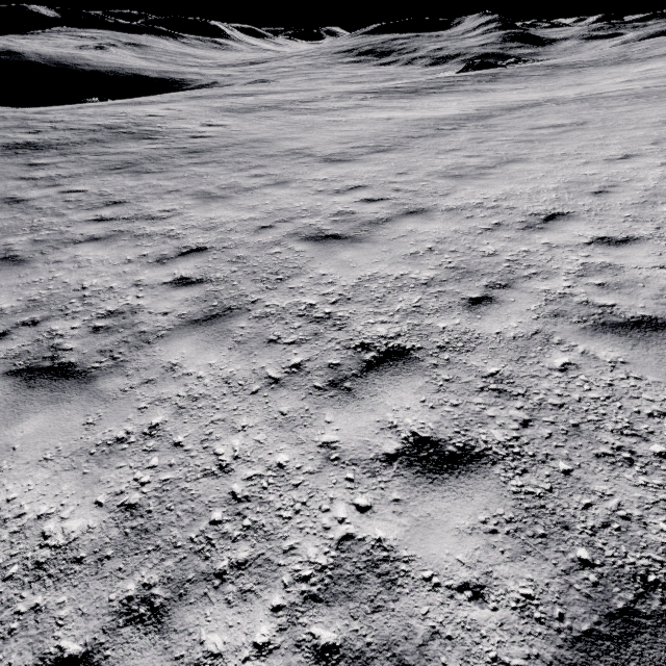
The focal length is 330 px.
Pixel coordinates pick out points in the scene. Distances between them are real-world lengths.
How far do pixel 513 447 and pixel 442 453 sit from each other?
479 millimetres

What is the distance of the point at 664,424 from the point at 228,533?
3.00 meters

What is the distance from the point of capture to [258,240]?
5.74 metres

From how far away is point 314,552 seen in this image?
1.95 m

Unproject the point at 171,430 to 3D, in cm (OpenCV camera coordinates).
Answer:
(-135, 81, 278)

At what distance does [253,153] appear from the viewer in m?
11.6

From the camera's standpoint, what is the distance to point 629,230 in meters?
4.51

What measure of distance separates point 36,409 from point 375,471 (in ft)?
10.6

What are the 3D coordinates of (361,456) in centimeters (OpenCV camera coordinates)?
(21, 89, 239)

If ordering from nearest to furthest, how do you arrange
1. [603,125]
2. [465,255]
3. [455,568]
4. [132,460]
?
[455,568]
[132,460]
[465,255]
[603,125]

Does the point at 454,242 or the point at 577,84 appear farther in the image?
the point at 577,84

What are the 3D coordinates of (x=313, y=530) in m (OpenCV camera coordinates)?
(-0.12, 1.21, 2.04)

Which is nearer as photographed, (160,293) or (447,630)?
(447,630)

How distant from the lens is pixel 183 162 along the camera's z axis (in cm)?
1112

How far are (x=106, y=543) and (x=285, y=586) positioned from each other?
121 cm

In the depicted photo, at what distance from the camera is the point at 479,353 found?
9.96 ft

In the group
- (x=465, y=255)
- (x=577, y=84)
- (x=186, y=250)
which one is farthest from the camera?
(x=577, y=84)

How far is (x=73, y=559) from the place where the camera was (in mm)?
2066

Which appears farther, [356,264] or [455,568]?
[356,264]

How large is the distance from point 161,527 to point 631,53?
5673cm

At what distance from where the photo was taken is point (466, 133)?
11.7m

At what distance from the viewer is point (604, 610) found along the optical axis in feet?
5.26

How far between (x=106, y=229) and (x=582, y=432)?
826 cm
